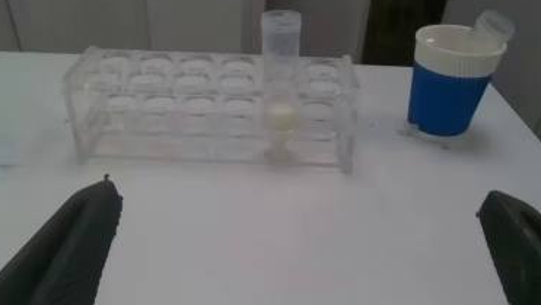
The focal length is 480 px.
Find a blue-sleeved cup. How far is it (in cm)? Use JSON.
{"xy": [457, 56], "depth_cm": 39.5}
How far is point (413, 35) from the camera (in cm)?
251.3
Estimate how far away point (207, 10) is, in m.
1.121
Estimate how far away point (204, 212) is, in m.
0.365
